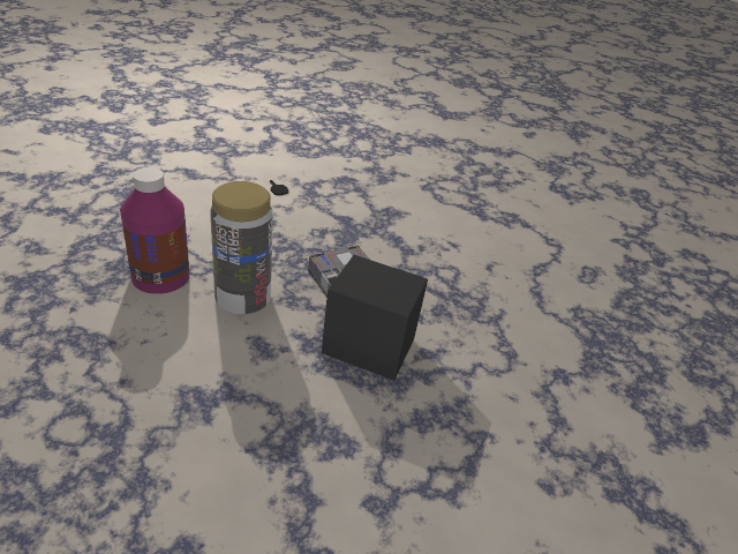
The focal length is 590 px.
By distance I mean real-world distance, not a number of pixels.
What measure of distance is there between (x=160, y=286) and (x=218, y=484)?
0.259 metres

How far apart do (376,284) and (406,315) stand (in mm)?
51

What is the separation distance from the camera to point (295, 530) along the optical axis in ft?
1.570

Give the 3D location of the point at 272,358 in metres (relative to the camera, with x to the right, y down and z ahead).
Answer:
(-0.101, 0.085, 0.621)

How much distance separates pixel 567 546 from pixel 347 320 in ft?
0.915

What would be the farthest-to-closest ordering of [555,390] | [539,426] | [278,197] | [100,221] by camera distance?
[278,197]
[100,221]
[555,390]
[539,426]

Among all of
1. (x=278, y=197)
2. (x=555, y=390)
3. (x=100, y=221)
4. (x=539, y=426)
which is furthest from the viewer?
(x=278, y=197)

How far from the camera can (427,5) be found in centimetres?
185.3

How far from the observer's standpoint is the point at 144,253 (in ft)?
2.099

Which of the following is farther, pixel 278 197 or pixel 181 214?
pixel 278 197

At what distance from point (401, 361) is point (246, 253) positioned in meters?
0.198

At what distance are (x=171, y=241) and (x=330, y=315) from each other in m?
0.197

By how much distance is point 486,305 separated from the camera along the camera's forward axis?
0.732 metres

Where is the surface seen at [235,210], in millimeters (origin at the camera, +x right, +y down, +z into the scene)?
(-130, -65, 578)

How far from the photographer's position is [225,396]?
0.575 metres

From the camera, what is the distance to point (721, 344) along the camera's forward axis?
72.8 cm

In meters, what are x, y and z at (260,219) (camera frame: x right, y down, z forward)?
(-0.110, -0.058, 0.597)

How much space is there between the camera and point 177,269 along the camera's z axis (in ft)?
2.197

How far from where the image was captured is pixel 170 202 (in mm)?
631

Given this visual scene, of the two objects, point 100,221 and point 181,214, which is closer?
point 181,214

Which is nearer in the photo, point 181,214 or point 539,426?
point 539,426

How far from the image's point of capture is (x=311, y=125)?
42.26 inches

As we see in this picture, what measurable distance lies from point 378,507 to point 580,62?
1426 mm
